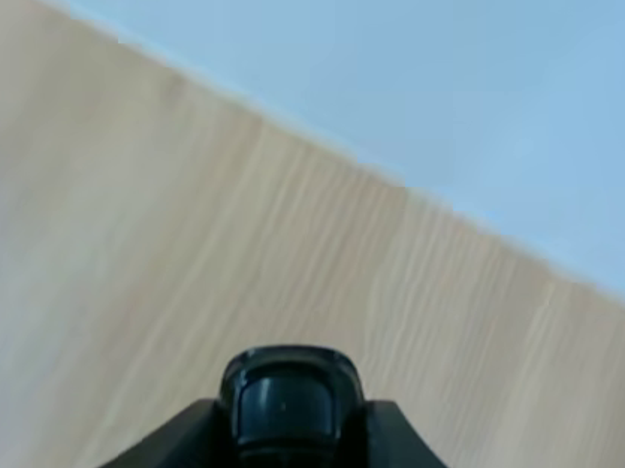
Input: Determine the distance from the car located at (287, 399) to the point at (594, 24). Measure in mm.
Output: Best guess: 137 mm.
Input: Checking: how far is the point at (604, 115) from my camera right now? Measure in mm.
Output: The point at (604, 115) sits about 187 mm away.
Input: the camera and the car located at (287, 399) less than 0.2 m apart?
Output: Yes
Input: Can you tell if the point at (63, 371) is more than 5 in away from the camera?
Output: Yes
